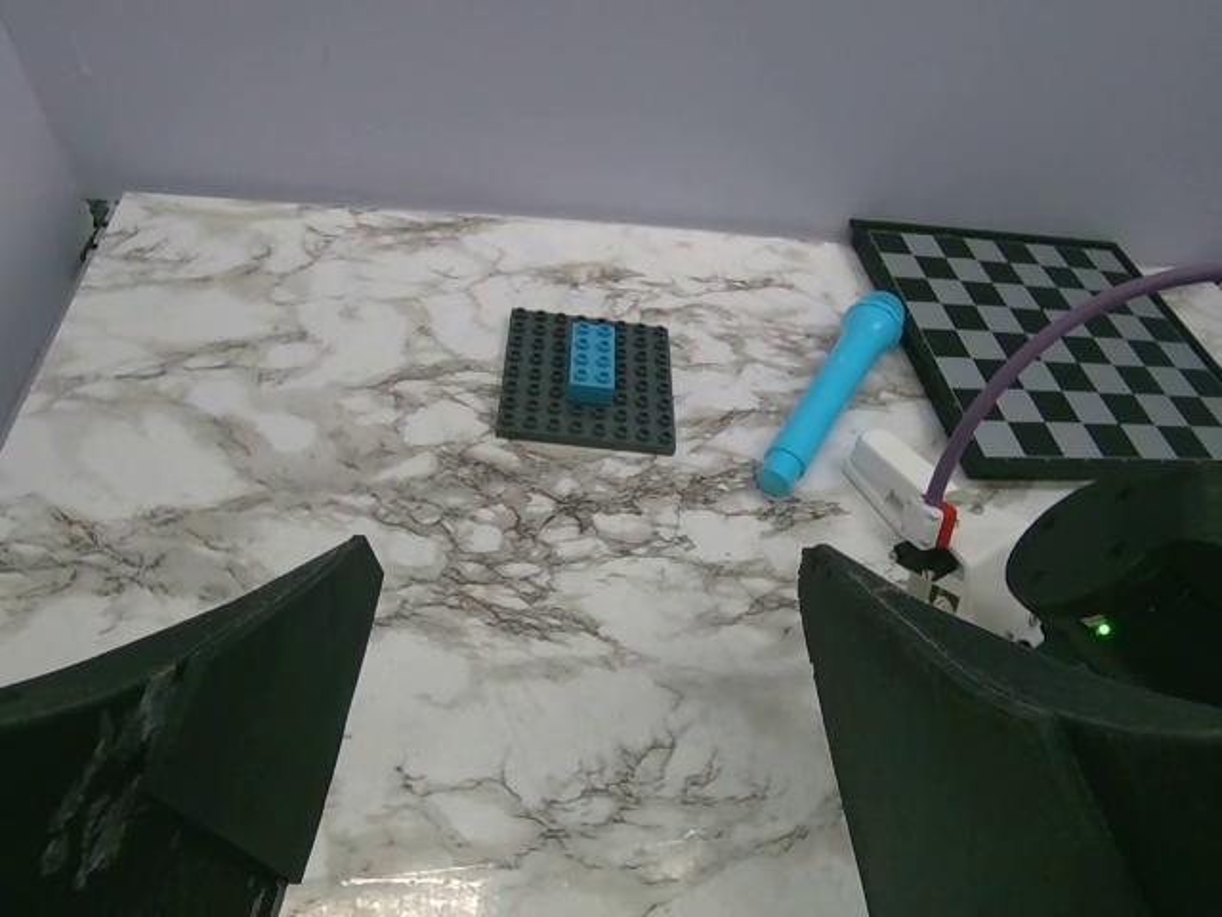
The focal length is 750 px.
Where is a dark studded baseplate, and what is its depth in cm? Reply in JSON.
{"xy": [634, 425], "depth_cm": 54.2}
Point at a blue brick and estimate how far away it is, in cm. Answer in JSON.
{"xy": [592, 342], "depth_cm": 55.4}
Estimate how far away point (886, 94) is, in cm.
64.3
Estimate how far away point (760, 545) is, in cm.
50.5
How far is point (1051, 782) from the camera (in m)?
0.064
